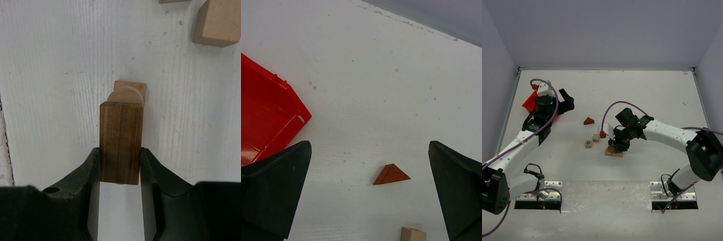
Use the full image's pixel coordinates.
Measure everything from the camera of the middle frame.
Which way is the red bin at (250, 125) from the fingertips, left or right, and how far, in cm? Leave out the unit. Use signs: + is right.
-18.1
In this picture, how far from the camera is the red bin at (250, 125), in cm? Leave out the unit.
28.7
